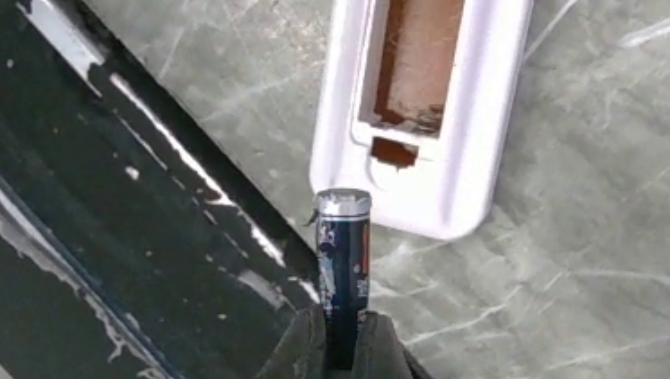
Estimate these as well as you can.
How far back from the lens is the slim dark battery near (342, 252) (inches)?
5.3 inches.
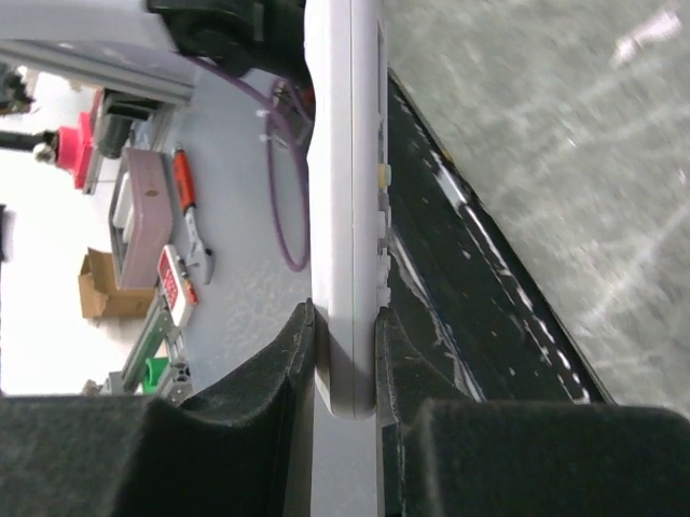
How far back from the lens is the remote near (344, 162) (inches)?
4.8 inches.
